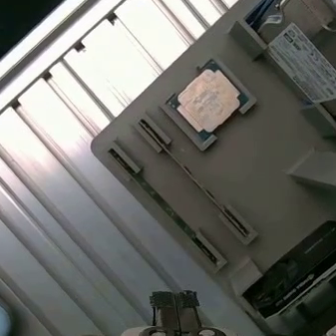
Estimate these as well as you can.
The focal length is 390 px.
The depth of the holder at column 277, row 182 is 36 cm.
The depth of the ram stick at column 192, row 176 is 35 cm.
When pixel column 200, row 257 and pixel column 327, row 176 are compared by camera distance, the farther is pixel column 200, row 257.
